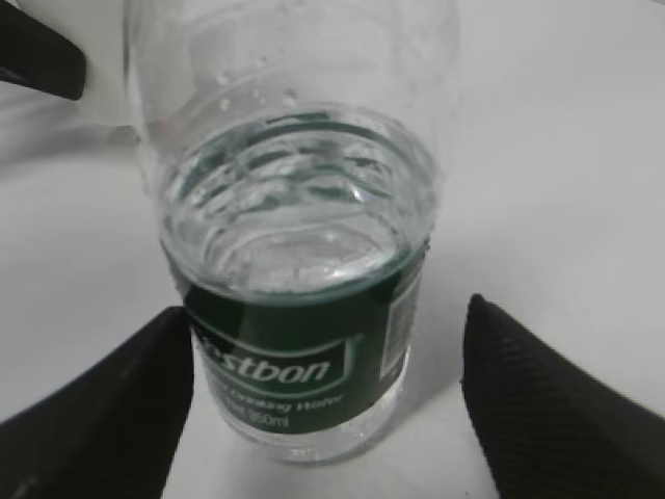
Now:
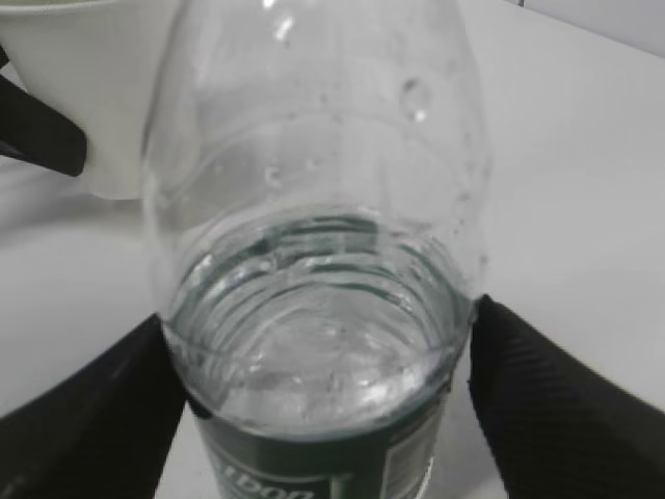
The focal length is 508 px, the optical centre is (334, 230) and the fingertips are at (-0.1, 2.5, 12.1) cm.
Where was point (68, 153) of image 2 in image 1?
[67, 77]
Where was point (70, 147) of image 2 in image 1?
[69, 70]
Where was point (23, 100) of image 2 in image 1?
[20, 20]
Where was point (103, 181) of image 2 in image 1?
[103, 106]
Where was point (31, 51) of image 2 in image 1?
out of view
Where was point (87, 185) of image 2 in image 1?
[85, 115]
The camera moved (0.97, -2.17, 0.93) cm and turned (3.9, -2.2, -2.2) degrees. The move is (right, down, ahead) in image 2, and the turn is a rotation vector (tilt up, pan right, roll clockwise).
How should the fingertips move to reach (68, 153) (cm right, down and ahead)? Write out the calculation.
Match in image 1: (67, 77)
Lens distortion: small
With the camera's turn undone = (67, 77) rotated by (-3.9, 2.2, 2.2) degrees = (101, 107)
Shift in y = 107 − 153 = -46 px
Pixels from centre = 107 − 230 = -123 px
Depth = (focal length × move down − pixels from centre × move ahead) ÷ shift = (508 × (-2.17) − (-123) × 0.93) ÷ (-46) = (-1102.36 − (-114.39)) ÷ (-46) = -987.97 ÷ (-46) = 21.5 cm
Right of the camera = (x − centre x) × depth ÷ focal length = (68 − 334) × 21.5 ÷ 508 = -11.3 cm
Down from the camera = (y − centre y) × depth ÷ focal length = (153 − 230) × 21.5 ÷ 508 = -3.3 cm
From the fingertips = (right, down, depth) − fingertips = (-11.3, -3.3, 21.5) − (-0.1, 2.5, 12.1) = (-11.2, -5.8, 9.4) cm
Would closing now pinch that exact spot? no
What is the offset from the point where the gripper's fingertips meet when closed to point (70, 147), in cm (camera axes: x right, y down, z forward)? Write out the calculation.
Match in image 1: (69, 70)
Lens distortion: small
With the camera's turn undone = (69, 70) rotated by (-3.9, 2.2, 2.2) degrees = (103, 101)
Shift in y = 101 − 147 = -46 px
Pixels from centre = 101 − 230 = -129 px
Depth = (focal length × move down − pixels from centre × move ahead) ÷ shift = (508 × (-2.17) − (-129) × 0.93) ÷ (-46) = (-1102.36 − (-119.97)) ÷ (-46) = -982.39 ÷ (-46) = 21.4 cm
Right of the camera = (x − centre x) × depth ÷ focal length = (70 − 334) × 21.4 ÷ 508 = -11.1 cm
Down from the camera = (y − centre y) × depth ÷ focal length = (147 − 230) × 21.4 ÷ 508 = -3.5 cm
From the fingertips = (right, down, depth) − fingertips = (-11.1, -3.5, 21.4) − (-0.1, 2.5, 12.1) = (-11.0, -6.0, 9.3) cm
Would closing now pinch that exact spot? no
